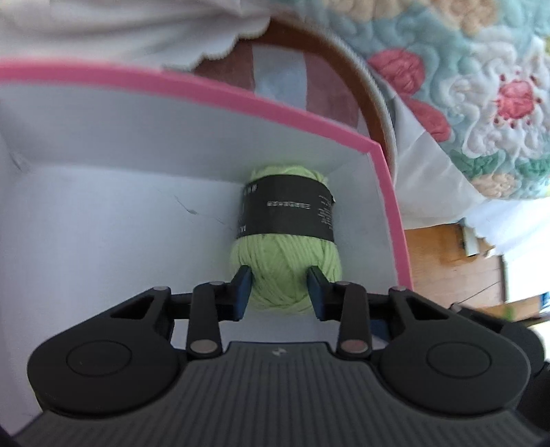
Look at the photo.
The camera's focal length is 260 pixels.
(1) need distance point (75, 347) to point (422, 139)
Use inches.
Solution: 9.4in.
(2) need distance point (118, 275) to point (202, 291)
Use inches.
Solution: 3.9in.
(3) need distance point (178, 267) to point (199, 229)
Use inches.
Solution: 1.4in.
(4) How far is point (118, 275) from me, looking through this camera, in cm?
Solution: 14.9cm.
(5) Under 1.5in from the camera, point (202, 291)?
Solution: No.
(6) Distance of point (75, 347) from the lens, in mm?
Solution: 47mm.
